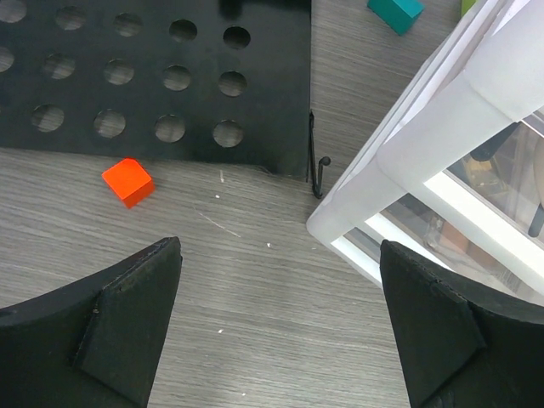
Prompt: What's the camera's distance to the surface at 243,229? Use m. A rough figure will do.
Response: 0.29

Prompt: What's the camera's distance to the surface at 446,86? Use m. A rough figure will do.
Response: 0.13

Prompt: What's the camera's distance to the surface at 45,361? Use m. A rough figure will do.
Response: 0.07

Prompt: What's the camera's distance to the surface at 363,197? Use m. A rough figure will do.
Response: 0.21

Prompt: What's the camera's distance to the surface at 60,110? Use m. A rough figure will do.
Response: 0.27

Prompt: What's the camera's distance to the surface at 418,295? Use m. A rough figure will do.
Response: 0.11

